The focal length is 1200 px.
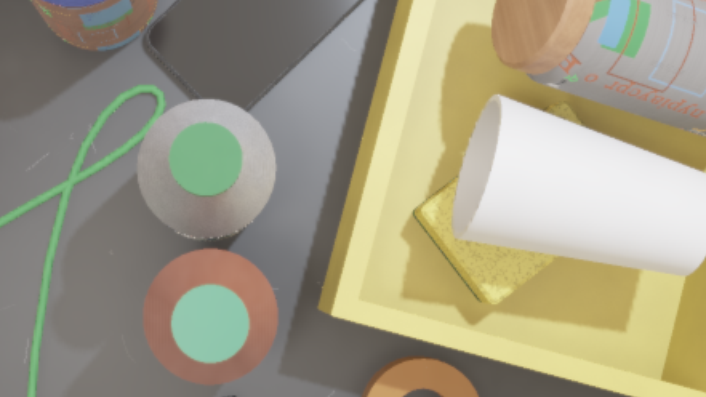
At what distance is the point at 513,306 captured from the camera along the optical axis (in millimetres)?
660

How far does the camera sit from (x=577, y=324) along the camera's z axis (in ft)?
2.178

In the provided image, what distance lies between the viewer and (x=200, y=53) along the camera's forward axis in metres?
0.642

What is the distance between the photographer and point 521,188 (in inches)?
22.11

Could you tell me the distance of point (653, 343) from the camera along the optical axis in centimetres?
66.8

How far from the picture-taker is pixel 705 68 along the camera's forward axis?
586 millimetres

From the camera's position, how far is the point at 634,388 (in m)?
0.592

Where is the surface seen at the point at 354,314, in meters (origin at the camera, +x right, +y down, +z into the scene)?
(0.000, 0.056, 0.578)

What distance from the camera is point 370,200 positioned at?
581 mm

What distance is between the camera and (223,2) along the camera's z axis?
0.645 metres
